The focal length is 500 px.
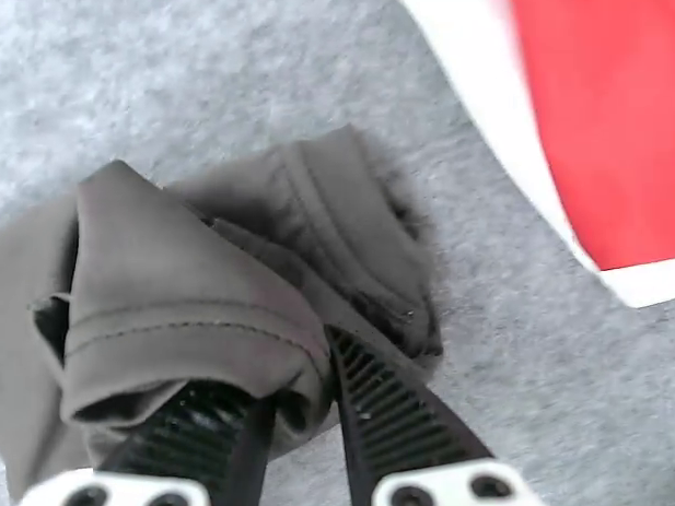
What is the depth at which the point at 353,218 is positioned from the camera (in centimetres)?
17.9

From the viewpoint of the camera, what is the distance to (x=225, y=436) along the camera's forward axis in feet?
0.279

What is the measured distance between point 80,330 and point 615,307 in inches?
7.65

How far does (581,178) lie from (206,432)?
14.4 cm

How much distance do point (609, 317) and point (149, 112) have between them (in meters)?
0.195

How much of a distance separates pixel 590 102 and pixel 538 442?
14.0cm

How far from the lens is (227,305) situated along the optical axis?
0.103m

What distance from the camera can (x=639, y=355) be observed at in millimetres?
210

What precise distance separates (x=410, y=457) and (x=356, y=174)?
117mm

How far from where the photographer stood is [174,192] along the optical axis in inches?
6.95

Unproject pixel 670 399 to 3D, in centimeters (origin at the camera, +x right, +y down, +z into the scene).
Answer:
(14.2, 6.2, 21.6)

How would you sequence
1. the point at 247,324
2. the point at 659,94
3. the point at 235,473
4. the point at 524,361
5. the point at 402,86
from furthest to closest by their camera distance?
1. the point at 524,361
2. the point at 402,86
3. the point at 659,94
4. the point at 247,324
5. the point at 235,473

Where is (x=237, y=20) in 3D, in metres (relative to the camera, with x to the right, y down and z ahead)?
(-0.034, -0.081, 0.172)

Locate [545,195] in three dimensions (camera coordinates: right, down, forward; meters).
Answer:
(0.075, -0.021, 0.183)

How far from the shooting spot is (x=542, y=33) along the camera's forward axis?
157 millimetres

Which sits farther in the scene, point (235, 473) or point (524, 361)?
point (524, 361)

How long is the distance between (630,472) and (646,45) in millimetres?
177

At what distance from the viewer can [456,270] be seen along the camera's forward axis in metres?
0.196

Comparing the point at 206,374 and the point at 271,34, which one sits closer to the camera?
the point at 206,374

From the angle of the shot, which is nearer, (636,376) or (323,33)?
(323,33)

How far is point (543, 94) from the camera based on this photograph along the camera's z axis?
6.42 inches

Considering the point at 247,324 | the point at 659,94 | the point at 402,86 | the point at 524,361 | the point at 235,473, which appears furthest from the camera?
the point at 524,361

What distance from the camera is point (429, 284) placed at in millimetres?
193
